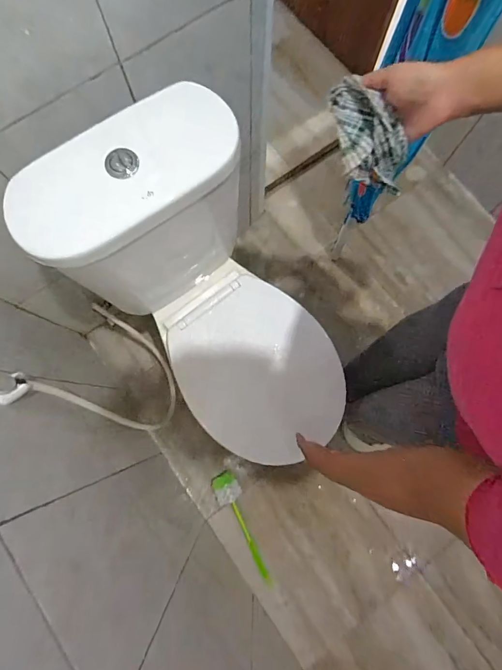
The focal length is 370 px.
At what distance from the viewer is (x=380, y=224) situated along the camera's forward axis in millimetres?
1355

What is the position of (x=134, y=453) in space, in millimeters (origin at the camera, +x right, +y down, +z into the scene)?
(-304, 310, 957)

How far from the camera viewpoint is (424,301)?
1.274 meters

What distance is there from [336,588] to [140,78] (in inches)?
57.17

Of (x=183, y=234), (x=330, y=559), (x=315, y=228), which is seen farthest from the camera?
(x=315, y=228)

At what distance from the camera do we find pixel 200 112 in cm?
58.3

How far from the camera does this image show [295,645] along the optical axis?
1100mm

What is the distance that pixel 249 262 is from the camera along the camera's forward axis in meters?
1.314

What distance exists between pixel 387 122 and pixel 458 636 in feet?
4.995

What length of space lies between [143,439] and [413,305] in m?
0.979

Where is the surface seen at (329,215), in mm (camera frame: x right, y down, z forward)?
(290, -443, 1363)

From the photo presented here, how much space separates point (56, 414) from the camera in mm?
840

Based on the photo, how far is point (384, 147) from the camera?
44.4cm

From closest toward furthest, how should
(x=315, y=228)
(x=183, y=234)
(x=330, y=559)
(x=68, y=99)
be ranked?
(x=68, y=99), (x=183, y=234), (x=330, y=559), (x=315, y=228)

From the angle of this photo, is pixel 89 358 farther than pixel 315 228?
No

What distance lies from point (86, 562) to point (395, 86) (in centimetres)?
79.1

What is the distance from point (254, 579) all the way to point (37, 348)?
1007 millimetres

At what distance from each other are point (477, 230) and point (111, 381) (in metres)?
1.407

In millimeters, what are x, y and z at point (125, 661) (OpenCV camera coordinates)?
(-167, 435, 489)

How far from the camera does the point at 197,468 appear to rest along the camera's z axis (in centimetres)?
123.2

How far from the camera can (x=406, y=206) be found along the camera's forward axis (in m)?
1.357

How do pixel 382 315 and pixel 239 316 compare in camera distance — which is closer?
pixel 239 316

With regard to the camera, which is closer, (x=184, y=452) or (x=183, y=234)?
(x=183, y=234)
